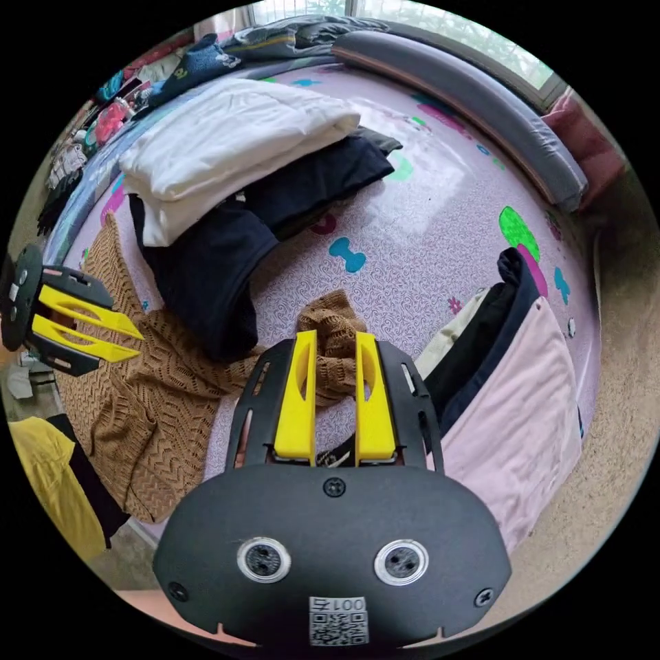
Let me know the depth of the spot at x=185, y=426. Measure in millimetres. 207 millimeters
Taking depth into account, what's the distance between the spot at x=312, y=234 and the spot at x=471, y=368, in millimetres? 233 millimeters
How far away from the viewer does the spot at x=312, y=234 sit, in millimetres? 230 millimeters
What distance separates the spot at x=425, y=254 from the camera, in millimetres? 231 millimeters
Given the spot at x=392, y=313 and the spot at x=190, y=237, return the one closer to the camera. the spot at x=190, y=237
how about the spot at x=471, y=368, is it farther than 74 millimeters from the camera yes
